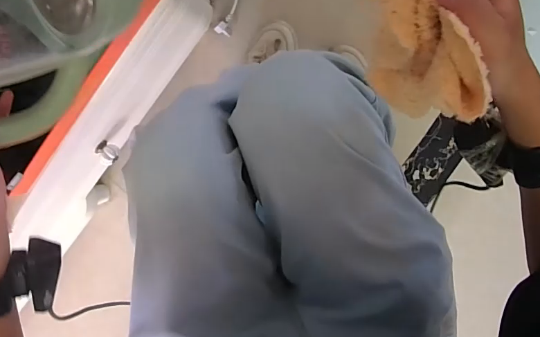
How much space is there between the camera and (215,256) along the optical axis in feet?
1.136

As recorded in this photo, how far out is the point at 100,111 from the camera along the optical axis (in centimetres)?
55.5

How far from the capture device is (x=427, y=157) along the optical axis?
0.807 m

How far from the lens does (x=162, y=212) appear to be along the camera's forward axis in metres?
0.326

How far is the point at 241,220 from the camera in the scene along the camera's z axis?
36.0 centimetres

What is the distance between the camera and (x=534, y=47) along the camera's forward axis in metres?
0.732

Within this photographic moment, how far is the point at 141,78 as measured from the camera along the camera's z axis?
0.606 m

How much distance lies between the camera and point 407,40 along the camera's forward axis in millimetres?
229

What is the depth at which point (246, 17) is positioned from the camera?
81.5 cm

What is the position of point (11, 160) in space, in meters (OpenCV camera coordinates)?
(-0.323, -0.005, 0.467)

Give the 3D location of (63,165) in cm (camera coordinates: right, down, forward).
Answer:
(-30.0, -0.1, 57.1)
